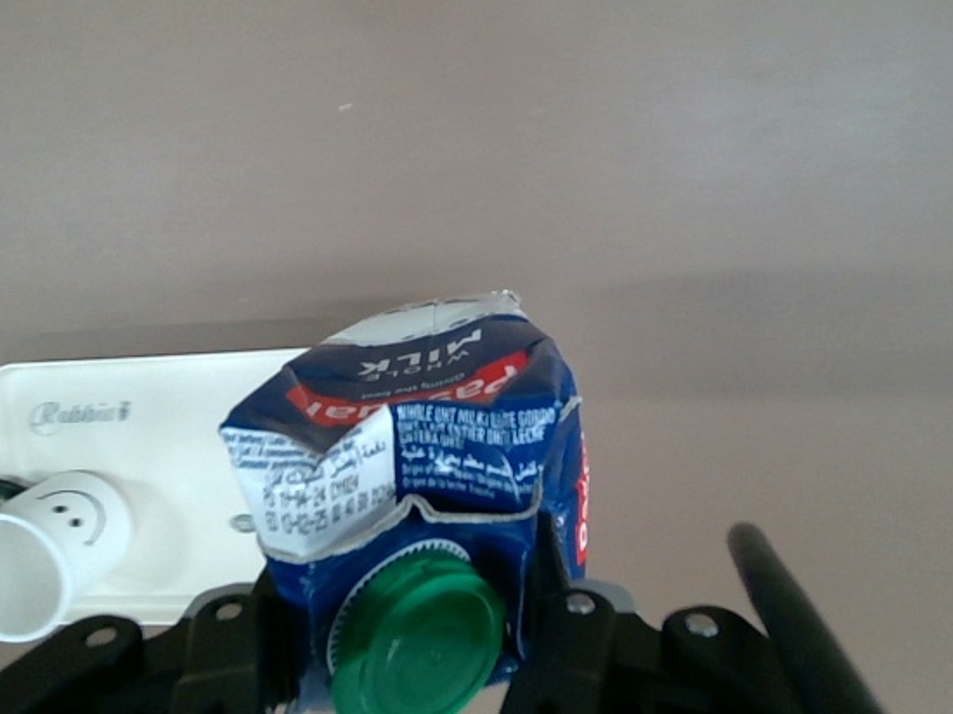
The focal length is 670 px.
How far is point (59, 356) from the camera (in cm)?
52.0
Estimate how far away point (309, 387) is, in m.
0.14
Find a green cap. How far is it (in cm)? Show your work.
Location: (420, 635)
Edge pixels: (337, 631), (501, 631)
Size in the image = 501 - 337 = 164 px
Physical size ≈ 3.0 cm
Distance from the camera = focal length * physical size / size in the image = 670 * 3.0 / 164 = 12.3 cm
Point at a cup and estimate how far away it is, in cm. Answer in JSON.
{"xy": [16, 562], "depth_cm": 49.4}
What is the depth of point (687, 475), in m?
0.48
